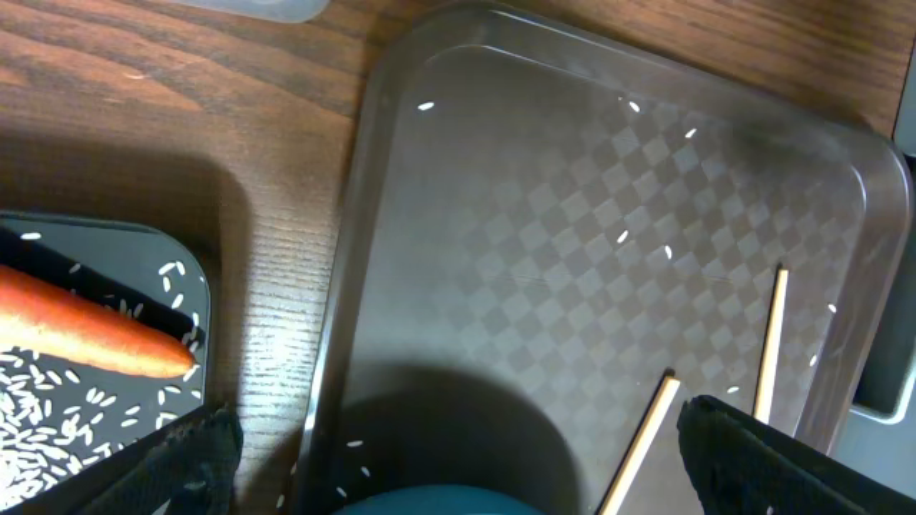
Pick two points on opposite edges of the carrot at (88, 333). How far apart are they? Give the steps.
Real span ≈ 2.2 cm
Opposite edges: (77, 362), (100, 306)
Apparent span = √((100 − 77)² + (362 − 306)²) = 61 px
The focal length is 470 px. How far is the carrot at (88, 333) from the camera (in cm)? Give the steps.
Depth = focal length × real span ÷ apparent span = 470 × 2.2 ÷ 61 = 17.0 cm
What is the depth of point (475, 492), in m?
0.23
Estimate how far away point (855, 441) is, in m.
0.28
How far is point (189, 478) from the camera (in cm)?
7.8
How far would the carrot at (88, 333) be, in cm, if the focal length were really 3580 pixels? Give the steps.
Depth = focal length × real span ÷ apparent span = 3580 × 2.2 ÷ 61 = 129.1 cm
